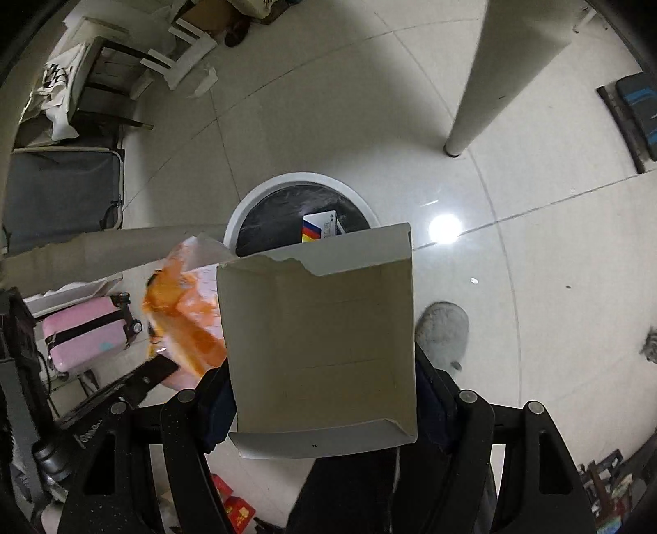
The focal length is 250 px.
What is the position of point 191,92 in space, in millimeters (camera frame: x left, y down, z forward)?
(482, -670, 625)

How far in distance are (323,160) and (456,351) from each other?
538 mm

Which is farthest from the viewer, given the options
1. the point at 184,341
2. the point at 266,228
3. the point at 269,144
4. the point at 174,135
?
the point at 174,135

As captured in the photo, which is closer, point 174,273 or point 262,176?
point 174,273

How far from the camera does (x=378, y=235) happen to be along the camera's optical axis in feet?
0.291

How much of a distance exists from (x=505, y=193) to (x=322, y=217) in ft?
1.445

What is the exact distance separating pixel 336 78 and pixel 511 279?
65.6 centimetres

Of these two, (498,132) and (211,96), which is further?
(211,96)

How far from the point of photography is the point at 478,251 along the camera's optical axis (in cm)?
48.9

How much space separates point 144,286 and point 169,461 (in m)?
1.078

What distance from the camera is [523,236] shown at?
0.445 meters

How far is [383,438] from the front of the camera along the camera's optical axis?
0.259 ft

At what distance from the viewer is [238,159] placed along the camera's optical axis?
0.619 m

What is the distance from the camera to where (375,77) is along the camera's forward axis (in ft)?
1.543

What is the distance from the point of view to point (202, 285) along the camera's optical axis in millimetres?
160

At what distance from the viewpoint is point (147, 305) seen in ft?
0.492

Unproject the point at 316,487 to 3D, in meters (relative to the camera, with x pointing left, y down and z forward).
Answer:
(0.016, 0.374, 0.338)
